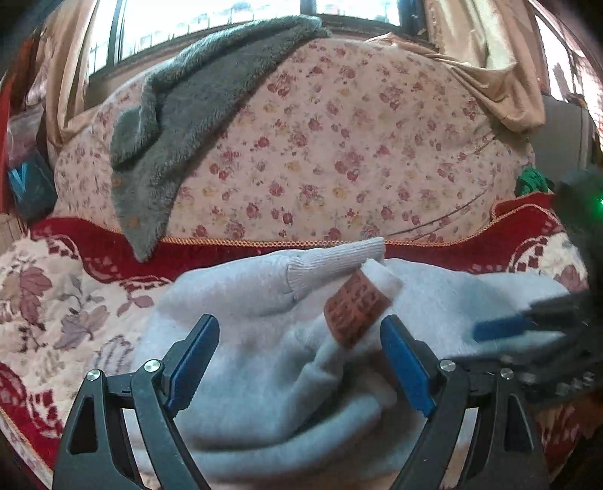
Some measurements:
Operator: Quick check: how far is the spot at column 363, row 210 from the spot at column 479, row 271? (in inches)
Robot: 11.4 inches.
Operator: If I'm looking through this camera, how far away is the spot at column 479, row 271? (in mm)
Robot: 382 millimeters.
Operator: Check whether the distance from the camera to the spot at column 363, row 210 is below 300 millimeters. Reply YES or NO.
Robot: NO.
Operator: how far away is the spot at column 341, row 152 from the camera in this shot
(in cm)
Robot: 43.9 centimeters.
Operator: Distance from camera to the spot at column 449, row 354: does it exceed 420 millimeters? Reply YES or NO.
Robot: NO.
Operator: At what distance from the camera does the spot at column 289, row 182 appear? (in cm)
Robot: 43.6 centimeters.
